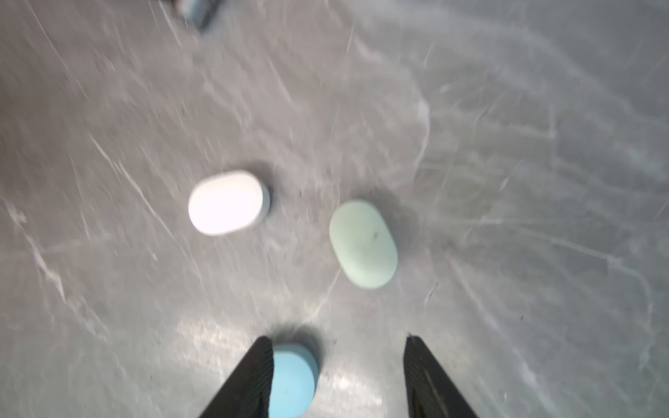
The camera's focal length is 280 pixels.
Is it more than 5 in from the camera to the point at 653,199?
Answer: yes
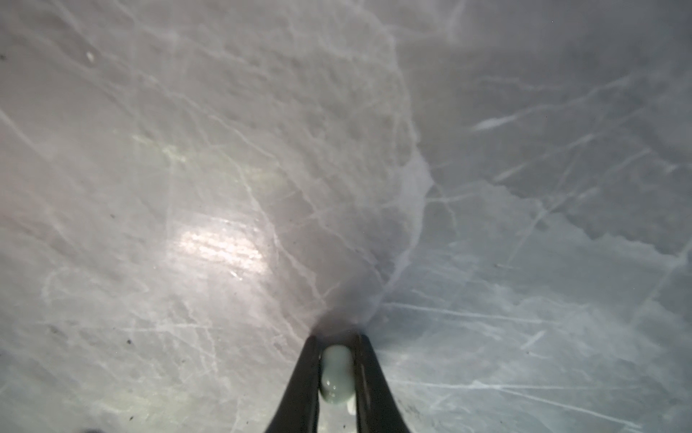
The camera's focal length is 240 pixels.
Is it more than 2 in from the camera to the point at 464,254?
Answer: yes
